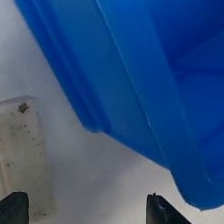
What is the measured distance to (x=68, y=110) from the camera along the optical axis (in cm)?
17.9

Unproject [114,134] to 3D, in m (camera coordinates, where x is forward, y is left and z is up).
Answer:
(0.157, -0.001, -0.009)

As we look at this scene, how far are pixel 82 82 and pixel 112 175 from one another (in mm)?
60

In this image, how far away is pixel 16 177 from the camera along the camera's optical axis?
0.16m

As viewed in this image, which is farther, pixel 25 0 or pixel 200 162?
pixel 25 0

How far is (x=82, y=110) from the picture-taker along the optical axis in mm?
173

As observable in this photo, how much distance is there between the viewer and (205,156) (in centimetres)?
12.1

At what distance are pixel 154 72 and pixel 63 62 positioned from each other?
72 millimetres

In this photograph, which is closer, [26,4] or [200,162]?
[200,162]

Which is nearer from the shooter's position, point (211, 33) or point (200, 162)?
point (200, 162)

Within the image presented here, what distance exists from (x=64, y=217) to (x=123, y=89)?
0.304 feet

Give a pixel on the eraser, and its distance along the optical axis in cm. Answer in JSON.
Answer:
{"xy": [19, 154], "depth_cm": 16.0}

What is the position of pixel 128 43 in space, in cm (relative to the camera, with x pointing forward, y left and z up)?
(9.2, -0.4, 1.5)

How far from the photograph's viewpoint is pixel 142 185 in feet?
0.68

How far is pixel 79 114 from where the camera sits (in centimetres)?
17.5

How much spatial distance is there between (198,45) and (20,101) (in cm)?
9.5

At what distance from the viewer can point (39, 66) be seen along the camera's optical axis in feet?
0.56

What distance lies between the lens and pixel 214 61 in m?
0.18
